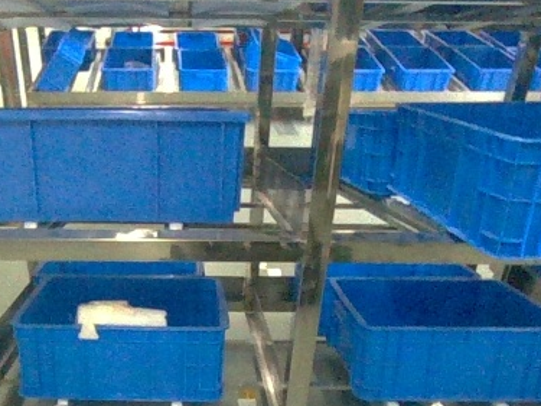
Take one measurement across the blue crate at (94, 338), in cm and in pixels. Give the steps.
Actual span ≈ 40.1 cm
Endpoints: (16, 337), (224, 340)
Apparent span = √((224 - 16)² + (340 - 337)²) = 208 px
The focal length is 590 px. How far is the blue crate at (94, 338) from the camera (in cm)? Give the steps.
Depth = focal length × actual span / apparent span = 590 × 40.1 / 208 = 113.7 cm
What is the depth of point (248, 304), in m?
1.720
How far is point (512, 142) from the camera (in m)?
0.733
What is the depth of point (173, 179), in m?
0.907
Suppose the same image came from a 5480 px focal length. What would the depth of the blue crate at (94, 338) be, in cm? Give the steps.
Depth = focal length × actual span / apparent span = 5480 × 40.1 / 208 = 1056.5 cm
